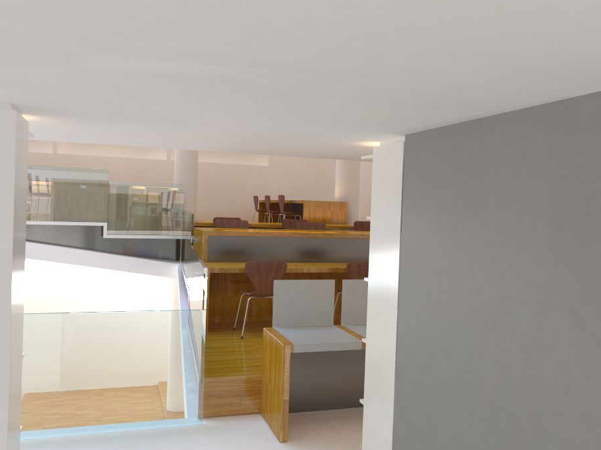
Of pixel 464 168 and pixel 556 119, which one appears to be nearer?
pixel 556 119

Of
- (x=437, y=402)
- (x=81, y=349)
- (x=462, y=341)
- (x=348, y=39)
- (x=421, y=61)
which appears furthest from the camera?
(x=81, y=349)

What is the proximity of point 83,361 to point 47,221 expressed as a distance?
5120 millimetres

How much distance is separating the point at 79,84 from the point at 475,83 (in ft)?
3.89

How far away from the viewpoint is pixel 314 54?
135cm

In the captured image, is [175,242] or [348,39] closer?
[348,39]

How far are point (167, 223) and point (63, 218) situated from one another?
142 cm

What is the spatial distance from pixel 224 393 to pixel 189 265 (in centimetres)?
213

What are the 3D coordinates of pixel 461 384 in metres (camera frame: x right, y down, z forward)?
(0.62, 0.62, 2.25)

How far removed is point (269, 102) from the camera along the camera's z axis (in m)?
2.02

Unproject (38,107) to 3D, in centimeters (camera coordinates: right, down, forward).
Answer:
(-103, -46, 233)

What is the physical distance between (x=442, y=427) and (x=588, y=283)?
1003mm

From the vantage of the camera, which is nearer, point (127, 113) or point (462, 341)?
point (462, 341)

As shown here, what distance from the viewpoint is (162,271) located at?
348 inches

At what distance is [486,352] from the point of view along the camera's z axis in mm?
2097

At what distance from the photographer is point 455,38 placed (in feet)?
3.88

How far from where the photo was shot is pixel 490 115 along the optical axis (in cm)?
211

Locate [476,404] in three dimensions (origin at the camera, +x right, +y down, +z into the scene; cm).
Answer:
(65, 66, 215)

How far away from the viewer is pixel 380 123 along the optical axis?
2.41 metres

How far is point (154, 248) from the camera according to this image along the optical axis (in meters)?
9.03

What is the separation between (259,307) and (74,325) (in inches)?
102

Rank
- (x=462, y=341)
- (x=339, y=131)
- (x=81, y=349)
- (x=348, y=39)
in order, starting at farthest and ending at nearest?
(x=81, y=349) → (x=339, y=131) → (x=462, y=341) → (x=348, y=39)

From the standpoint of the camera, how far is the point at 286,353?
3.64 m
